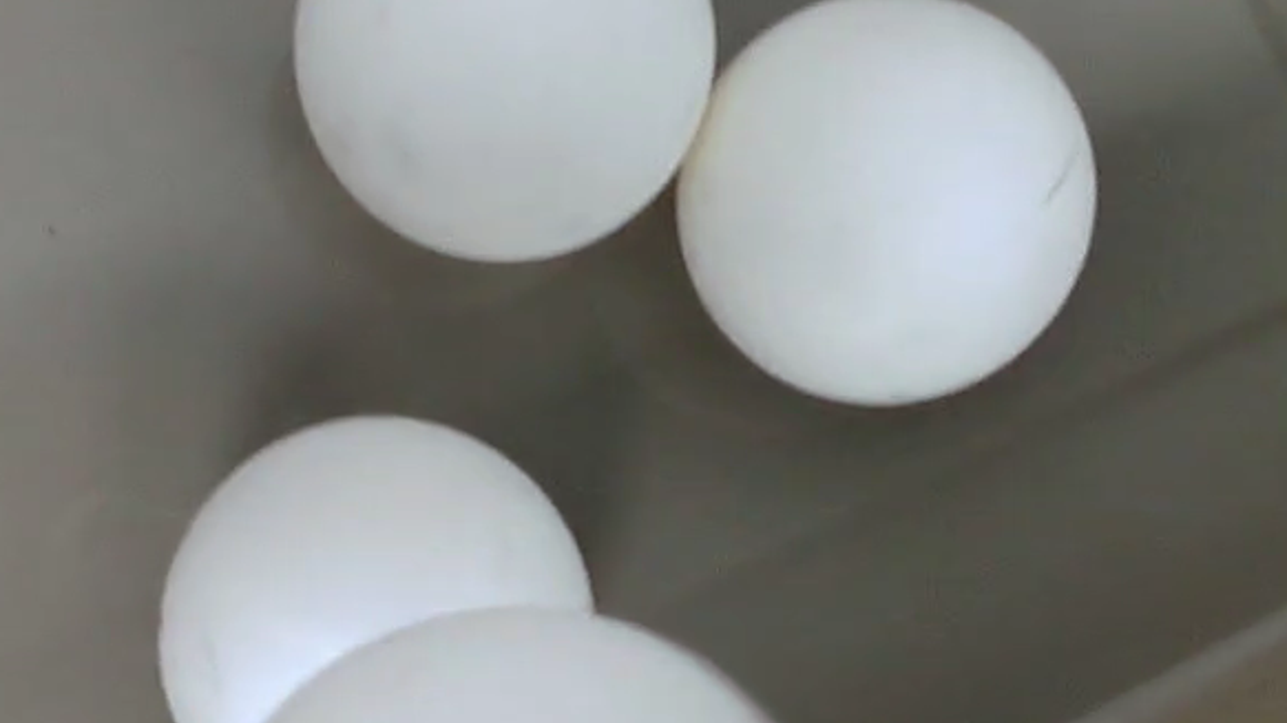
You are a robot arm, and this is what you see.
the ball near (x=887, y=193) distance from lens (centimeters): 19
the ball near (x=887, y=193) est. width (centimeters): 4
